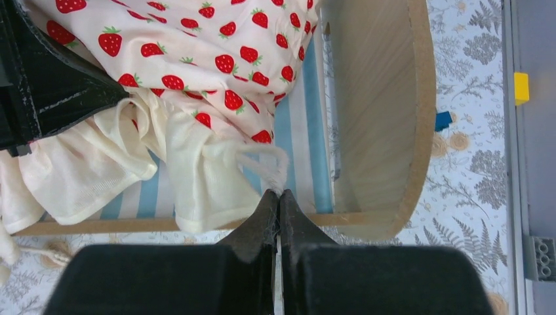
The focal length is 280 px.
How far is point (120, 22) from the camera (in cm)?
20.9
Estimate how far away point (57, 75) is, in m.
0.192
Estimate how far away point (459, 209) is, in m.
0.415
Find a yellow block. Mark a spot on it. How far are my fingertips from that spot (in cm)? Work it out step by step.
Where the fingertips would meet: at (279, 195), depth ≈ 14.9 cm
Yellow block: at (520, 77), depth ≈ 48.5 cm
Ahead = object depth − fingertip depth = 48.5 − 14.9 = 33.6 cm
Right of the fingertips ≈ 41.5 cm
Down from the fingertips ≈ -16.3 cm
Total distance = √(ahead² + right² + down²) = √(33.6² + 41.5² + (-16.3)²) = 55.8 cm
